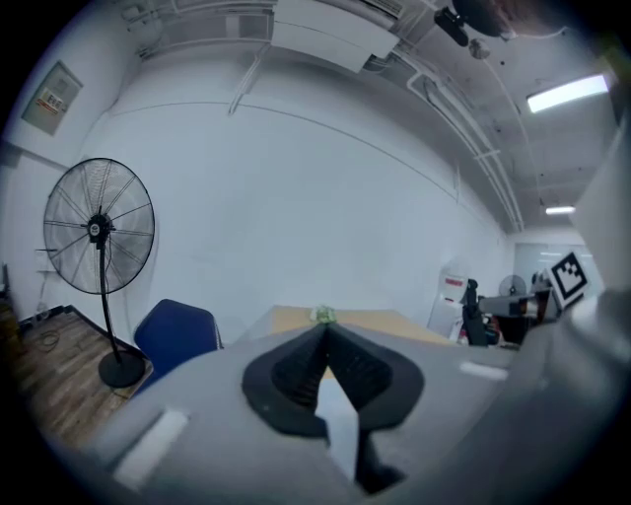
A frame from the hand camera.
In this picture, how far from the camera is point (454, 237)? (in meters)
1.488 m

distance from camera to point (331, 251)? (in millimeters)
1032 mm

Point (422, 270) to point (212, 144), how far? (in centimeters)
208.5 cm

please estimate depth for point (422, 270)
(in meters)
1.299 m

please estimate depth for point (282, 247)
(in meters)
0.940 m

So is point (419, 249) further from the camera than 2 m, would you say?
no

